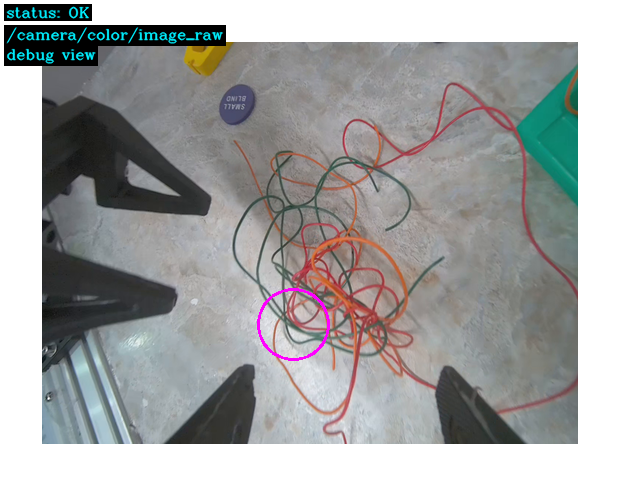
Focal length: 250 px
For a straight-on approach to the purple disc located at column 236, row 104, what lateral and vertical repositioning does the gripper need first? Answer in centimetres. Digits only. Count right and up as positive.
(-13.3, +8.6)

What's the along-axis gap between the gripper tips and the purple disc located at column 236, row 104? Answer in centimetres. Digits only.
27.7

